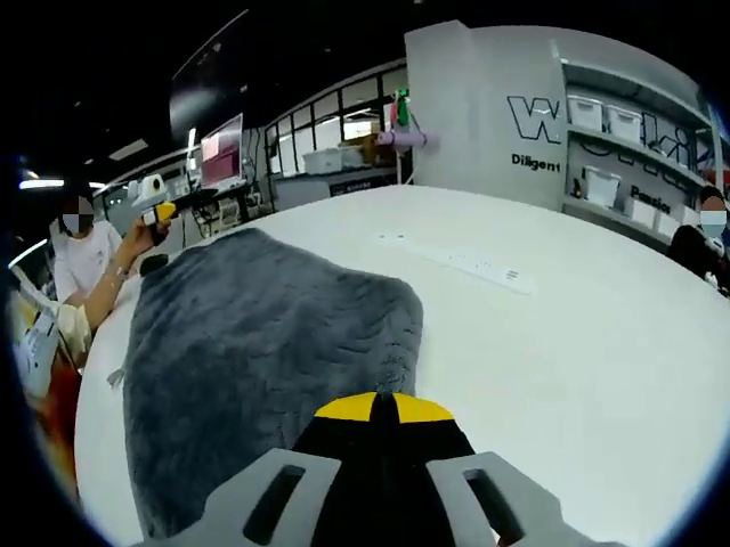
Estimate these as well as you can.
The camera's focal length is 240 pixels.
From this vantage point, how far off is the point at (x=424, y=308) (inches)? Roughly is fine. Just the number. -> 9
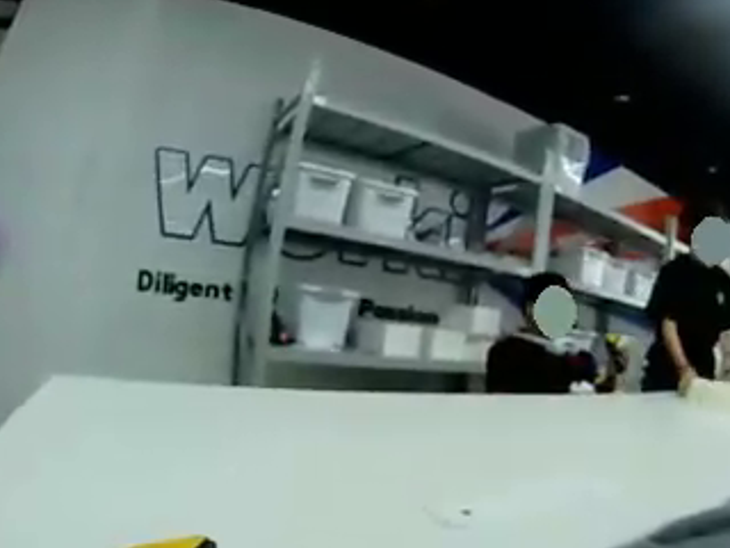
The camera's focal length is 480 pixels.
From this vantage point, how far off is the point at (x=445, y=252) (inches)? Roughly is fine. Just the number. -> 96
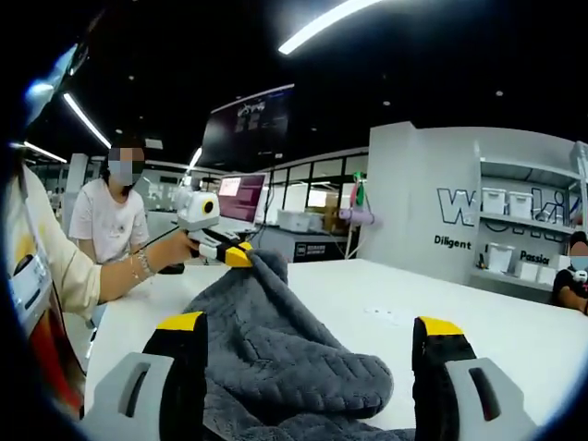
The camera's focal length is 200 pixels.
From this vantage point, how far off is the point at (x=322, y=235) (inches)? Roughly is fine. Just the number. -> 104
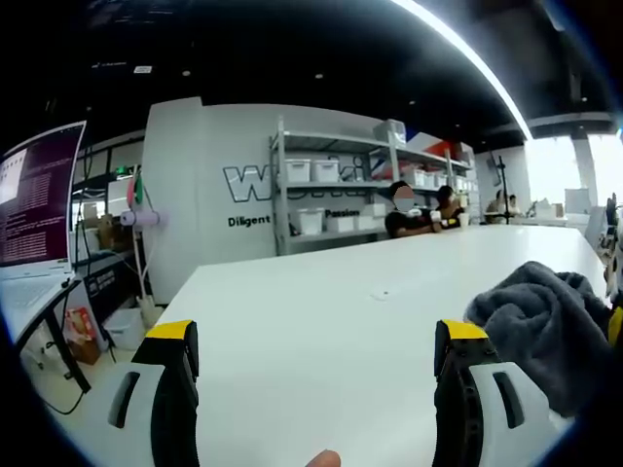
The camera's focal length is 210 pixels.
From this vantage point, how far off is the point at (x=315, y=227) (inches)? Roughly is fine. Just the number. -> 93
